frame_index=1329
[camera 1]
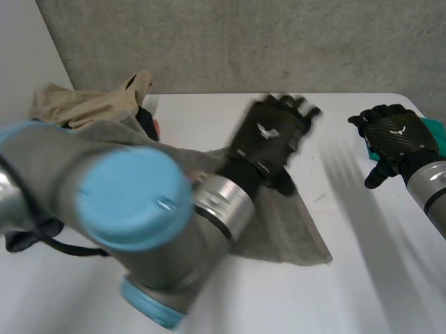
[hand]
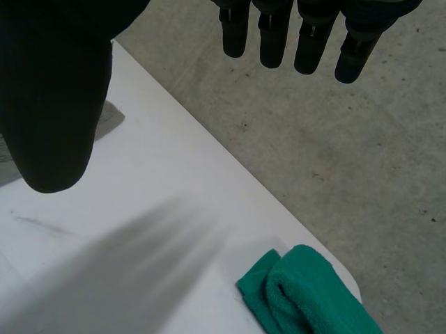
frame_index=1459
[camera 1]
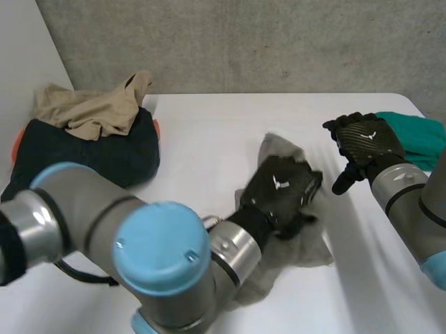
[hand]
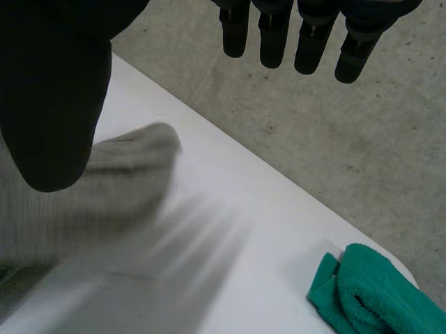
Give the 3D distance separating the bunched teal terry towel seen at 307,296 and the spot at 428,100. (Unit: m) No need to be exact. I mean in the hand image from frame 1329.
Just about 0.48 meters.
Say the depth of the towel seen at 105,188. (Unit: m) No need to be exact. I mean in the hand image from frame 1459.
About 0.29 meters from the camera.
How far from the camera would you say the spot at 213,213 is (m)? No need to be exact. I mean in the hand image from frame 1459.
0.36 meters from the camera.
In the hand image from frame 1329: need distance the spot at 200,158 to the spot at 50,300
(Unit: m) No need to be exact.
Estimated: 0.37 meters.
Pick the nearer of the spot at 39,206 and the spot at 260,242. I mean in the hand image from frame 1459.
Going with the spot at 39,206.
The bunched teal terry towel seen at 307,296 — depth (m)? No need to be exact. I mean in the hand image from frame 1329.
About 0.28 meters from the camera.
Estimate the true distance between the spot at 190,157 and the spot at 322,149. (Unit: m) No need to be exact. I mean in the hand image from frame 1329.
It's about 0.31 meters.
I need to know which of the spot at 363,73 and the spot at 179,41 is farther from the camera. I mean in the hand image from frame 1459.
The spot at 179,41, I'd say.
